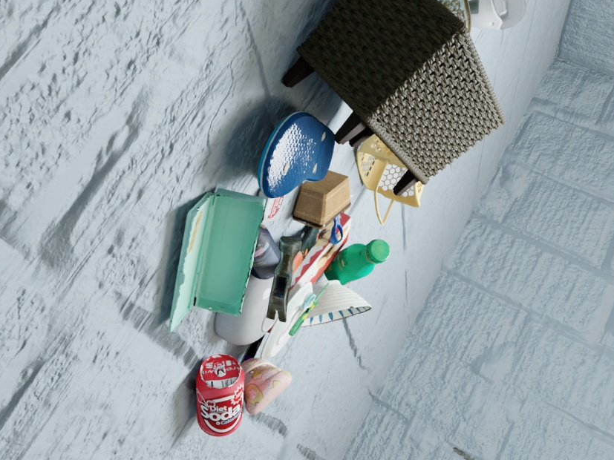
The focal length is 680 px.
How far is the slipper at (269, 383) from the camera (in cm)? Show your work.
Edges: (255, 357), (255, 414)
Actual span across the line of sight ~ 9.9 cm
Span in pixels = 414 - 357 = 57 px
Distance from the camera = focal length * actual span / span in pixels = 680 * 9.9 / 57 = 118.1 cm
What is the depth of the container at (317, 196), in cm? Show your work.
Edges: (295, 200), (350, 200)
Actual span across the line of sight ~ 9.4 cm
Span in pixels = 350 - 295 = 55 px
Distance from the camera = focal length * actual span / span in pixels = 680 * 9.4 / 55 = 116.2 cm
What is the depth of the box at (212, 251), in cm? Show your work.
Edges: (205, 193), (173, 330)
Actual span across the line of sight ~ 18.0 cm
Span in pixels = sqrt((205 - 173)**2 + (330 - 193)**2) = 141 px
Distance from the camera = focal length * actual span / span in pixels = 680 * 18.0 / 141 = 86.8 cm
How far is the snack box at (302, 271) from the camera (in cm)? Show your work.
Edges: (345, 212), (267, 317)
Actual span across the line of sight ~ 24.3 cm
Span in pixels = sqrt((345 - 267)**2 + (317 - 212)**2) = 131 px
Distance from the camera = focal length * actual span / span in pixels = 680 * 24.3 / 131 = 126.1 cm
